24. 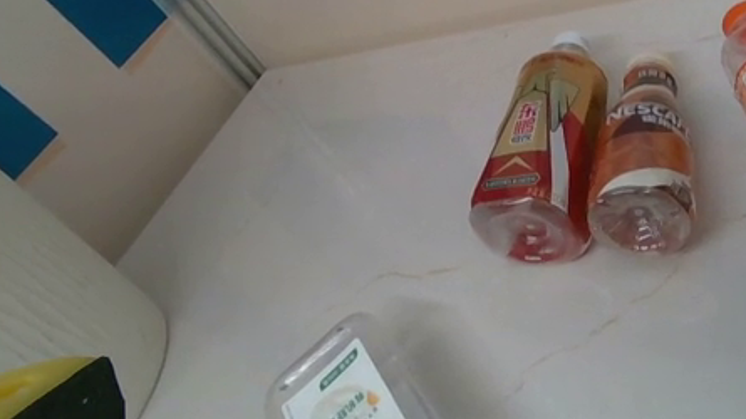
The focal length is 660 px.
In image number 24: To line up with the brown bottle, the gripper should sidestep right.
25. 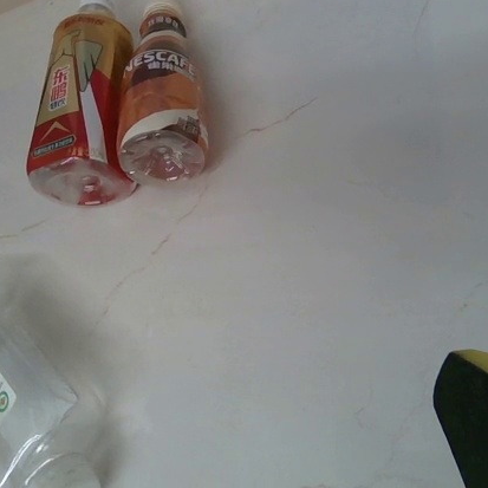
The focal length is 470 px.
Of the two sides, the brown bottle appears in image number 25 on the left.
